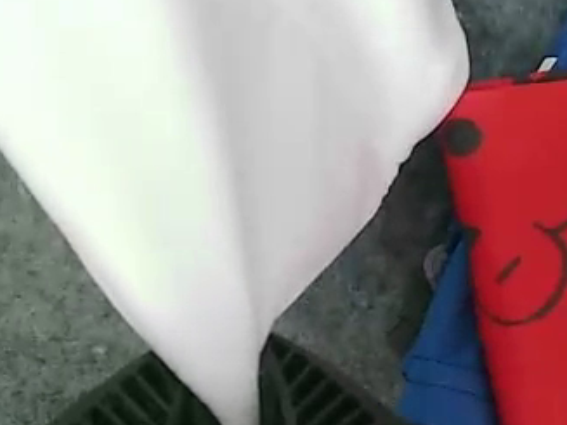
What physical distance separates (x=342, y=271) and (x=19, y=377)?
0.311 ft

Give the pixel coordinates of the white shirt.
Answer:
[195, 66]

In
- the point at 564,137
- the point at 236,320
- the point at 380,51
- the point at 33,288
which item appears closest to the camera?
the point at 236,320

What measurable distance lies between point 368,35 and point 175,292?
0.066 meters

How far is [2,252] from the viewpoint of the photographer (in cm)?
21.1

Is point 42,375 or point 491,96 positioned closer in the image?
point 491,96

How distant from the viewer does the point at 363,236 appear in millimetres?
224

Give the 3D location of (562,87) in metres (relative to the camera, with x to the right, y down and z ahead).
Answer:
(0.064, -0.029, 0.178)

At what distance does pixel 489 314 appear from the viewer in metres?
0.186

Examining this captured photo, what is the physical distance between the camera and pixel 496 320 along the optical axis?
7.31 inches

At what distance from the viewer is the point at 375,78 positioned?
157mm

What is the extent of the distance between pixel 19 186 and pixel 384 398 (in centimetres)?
12.2

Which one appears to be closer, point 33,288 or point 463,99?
point 463,99

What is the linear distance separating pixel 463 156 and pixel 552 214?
0.025 metres

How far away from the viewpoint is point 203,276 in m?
0.129

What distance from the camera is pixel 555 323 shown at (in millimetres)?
185

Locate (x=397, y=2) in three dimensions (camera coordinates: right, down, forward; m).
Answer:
(0.023, -0.042, 0.158)

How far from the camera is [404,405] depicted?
0.197 m
